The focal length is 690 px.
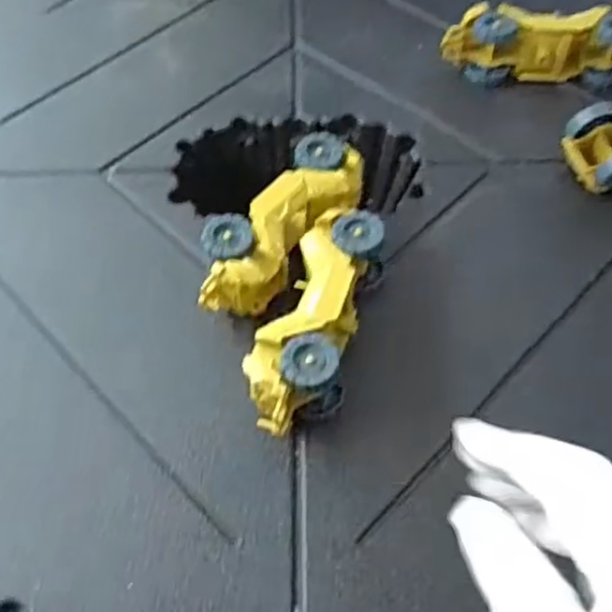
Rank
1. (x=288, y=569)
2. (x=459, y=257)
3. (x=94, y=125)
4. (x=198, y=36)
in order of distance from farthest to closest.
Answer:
(x=198, y=36) → (x=94, y=125) → (x=459, y=257) → (x=288, y=569)

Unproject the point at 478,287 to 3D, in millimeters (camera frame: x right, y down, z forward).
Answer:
(136, -15, 553)

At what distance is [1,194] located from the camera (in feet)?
1.999

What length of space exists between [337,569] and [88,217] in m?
0.355

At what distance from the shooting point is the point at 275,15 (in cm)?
74.0

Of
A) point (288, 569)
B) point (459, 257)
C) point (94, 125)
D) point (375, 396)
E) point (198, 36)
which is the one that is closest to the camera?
point (288, 569)

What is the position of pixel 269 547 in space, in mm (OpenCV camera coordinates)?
(-24, 154, 450)

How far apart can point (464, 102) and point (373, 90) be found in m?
0.089

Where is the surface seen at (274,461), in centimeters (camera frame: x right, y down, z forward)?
(-2.2, 10.6, 48.0)

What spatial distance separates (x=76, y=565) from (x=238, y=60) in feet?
1.616

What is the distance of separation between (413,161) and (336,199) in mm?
124

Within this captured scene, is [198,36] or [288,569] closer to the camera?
[288,569]

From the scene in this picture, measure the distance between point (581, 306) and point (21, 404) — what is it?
430 mm

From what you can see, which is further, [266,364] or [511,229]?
[511,229]

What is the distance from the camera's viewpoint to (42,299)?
55.2cm

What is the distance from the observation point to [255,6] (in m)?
0.748

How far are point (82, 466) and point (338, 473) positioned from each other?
176 mm

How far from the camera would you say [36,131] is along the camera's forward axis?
648 millimetres

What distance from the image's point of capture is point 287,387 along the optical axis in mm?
448

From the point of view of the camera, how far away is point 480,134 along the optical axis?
64.4 cm

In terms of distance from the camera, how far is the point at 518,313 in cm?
54.1

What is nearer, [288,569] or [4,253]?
[288,569]

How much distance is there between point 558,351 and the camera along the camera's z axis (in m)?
0.522
